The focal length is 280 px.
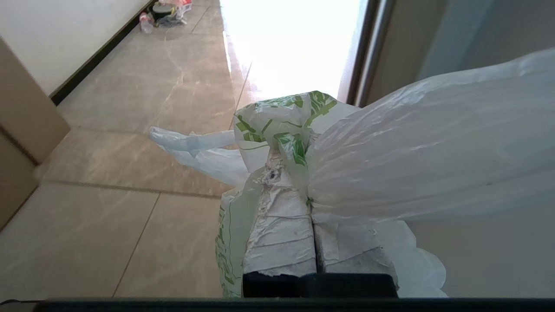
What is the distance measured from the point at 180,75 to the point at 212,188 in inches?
27.32

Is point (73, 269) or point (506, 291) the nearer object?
point (506, 291)

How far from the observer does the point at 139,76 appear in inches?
52.08

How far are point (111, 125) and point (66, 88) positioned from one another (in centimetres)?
35.1

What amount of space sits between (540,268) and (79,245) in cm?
96.9

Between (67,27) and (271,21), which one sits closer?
(67,27)

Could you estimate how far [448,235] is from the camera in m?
0.475

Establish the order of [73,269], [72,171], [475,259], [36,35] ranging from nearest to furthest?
[475,259], [73,269], [72,171], [36,35]

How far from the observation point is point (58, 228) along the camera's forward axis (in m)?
0.808

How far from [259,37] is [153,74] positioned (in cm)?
62.0

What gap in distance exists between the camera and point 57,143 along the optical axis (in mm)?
1023

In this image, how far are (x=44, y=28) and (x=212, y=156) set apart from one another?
1.358 m

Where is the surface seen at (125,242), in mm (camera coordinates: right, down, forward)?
(-427, 236, 783)

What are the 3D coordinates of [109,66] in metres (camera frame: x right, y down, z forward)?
(-0.834, -0.451, 1.380)

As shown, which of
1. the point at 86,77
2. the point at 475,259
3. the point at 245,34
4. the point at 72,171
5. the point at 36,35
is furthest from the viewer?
the point at 245,34

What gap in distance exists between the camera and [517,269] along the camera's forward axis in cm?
33.0

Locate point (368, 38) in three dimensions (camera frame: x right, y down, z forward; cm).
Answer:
(16.4, -21.5, 50.5)

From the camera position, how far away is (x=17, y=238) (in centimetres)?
78.8

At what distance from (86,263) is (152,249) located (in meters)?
0.169

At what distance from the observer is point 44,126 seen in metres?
0.959

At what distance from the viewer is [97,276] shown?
72.0cm

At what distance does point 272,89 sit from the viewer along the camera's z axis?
4.116 feet

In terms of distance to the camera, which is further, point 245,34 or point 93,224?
point 245,34
